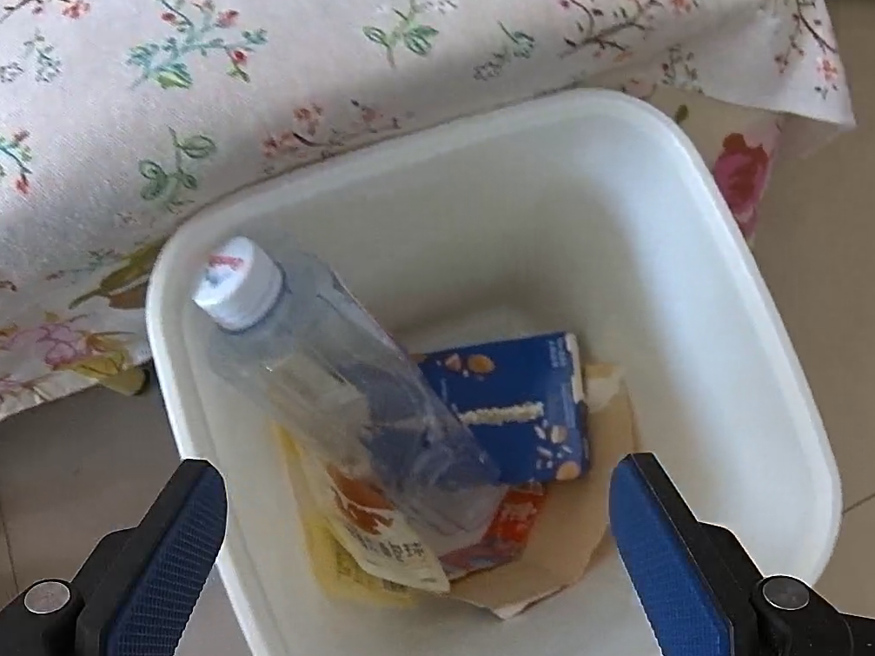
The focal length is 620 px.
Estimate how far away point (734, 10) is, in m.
0.210
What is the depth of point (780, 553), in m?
0.204
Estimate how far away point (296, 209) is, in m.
0.225
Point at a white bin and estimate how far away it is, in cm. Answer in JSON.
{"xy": [579, 214], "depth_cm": 29.5}
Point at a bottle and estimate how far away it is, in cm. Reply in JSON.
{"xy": [294, 343], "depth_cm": 23.3}
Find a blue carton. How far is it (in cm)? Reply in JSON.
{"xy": [520, 398], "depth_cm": 37.2}
